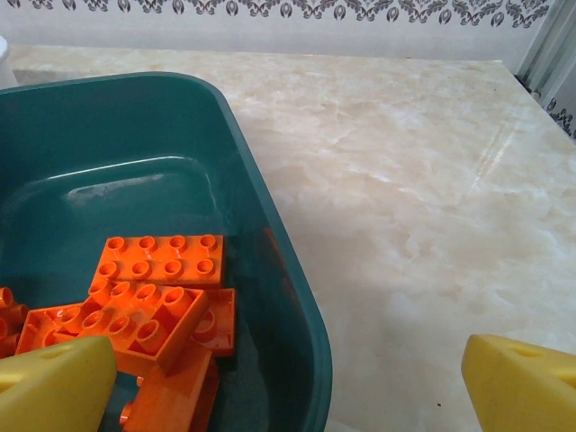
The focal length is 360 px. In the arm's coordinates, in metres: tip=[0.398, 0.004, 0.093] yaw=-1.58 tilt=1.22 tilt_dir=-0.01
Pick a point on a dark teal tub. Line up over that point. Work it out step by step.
Dark teal tub: at (139, 153)
Spot straight below the gripper: (288, 399)
Offset right in the image ≈ -0.108 m
Offset up in the image ≈ 0.172 m
Image right, in the arm's axes = (cos(yaw), sin(yaw)) = (cos(-1.58), sin(-1.58)) = (-0.009, -1.000)
Image up, in the arm's axes = (-sin(yaw), cos(yaw)) = (1.000, -0.009)
Move = offset right × image right + offset up × image up = -0.108 × (-0.009, -1.000) + 0.172 × (1.000, -0.009) = (0.173, 0.106) m
Target = tip + move = (0.398, 0.004) + (0.173, 0.106) = (0.571, 0.110) m
Length of the move = √(0.173² + 0.106²) = 0.203 m
Lined up already (within 0.02 m)? 0.203 ≥ 0.02, so no
